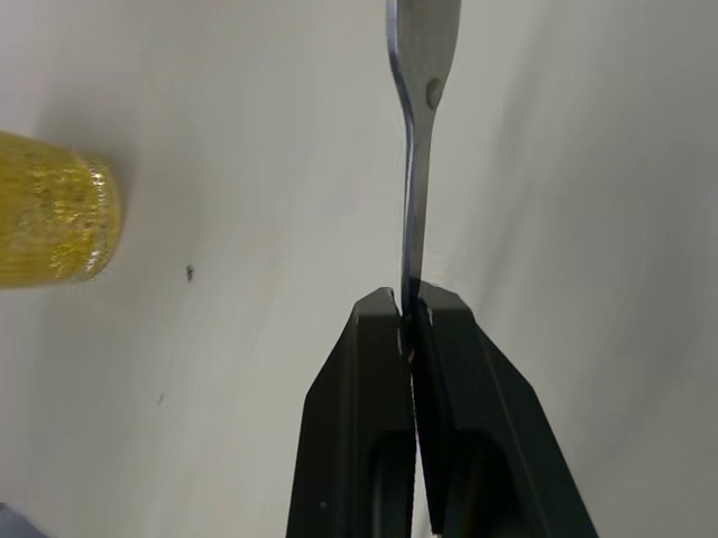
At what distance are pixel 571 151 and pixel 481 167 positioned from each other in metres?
0.03

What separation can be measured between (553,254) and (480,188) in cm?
3.3

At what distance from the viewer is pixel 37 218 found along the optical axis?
0.580 ft

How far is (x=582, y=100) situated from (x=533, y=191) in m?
0.03

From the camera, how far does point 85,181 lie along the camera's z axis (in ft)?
0.65

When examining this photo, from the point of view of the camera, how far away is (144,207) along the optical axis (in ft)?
0.66

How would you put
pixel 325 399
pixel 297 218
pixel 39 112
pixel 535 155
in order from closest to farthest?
pixel 325 399
pixel 535 155
pixel 297 218
pixel 39 112

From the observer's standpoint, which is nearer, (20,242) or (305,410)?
(305,410)

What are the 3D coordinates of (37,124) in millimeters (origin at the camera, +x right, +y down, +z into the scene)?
(-158, -70, 216)

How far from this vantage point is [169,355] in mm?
199

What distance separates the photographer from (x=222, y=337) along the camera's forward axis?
190mm

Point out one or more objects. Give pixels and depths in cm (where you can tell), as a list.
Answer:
- long spoon [416,168]: 8.0 cm
- glass [52,209]

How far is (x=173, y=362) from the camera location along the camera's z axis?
0.651 ft

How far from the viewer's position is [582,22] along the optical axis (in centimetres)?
14.2

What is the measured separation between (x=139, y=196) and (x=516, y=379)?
7.45 inches

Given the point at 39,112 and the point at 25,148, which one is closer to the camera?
the point at 25,148

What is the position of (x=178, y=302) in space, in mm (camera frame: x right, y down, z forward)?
(-80, 16, 197)

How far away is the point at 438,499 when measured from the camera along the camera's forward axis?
6.8 centimetres
